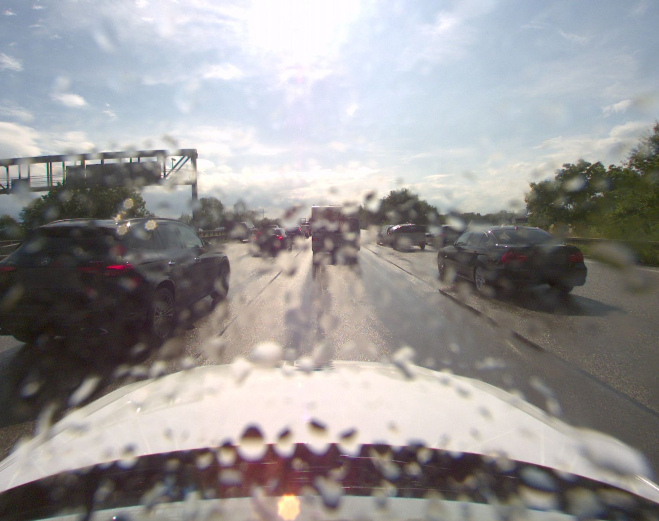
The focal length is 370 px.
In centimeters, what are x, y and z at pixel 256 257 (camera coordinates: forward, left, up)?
(1741, 364, 17)

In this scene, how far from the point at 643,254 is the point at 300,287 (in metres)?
13.1

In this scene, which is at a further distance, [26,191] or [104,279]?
[26,191]

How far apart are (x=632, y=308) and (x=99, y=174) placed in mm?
35197

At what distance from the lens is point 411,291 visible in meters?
8.42

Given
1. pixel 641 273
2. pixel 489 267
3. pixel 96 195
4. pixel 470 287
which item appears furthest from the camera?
pixel 96 195

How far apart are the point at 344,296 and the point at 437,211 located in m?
76.2

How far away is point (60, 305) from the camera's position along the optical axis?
3.50 m

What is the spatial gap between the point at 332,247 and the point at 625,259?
1119 cm

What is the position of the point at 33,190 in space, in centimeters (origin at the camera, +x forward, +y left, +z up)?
(2883, 2563, 588)

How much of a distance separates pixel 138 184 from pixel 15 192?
37.9 ft

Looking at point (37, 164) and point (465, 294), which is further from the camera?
point (37, 164)

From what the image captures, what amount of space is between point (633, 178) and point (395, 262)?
1986 centimetres

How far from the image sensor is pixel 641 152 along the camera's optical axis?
19711mm

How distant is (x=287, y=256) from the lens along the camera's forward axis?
58.3ft

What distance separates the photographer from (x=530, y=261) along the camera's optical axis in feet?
23.0

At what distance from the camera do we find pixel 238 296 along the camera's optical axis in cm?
759

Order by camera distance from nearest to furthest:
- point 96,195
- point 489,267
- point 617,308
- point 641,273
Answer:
point 617,308
point 489,267
point 641,273
point 96,195

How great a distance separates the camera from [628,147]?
2018cm

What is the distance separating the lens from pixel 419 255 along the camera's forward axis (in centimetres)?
1771

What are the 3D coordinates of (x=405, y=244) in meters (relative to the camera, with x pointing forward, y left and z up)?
(20.48, -4.04, 0.93)

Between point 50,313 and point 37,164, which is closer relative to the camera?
point 50,313

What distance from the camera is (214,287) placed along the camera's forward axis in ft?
22.8
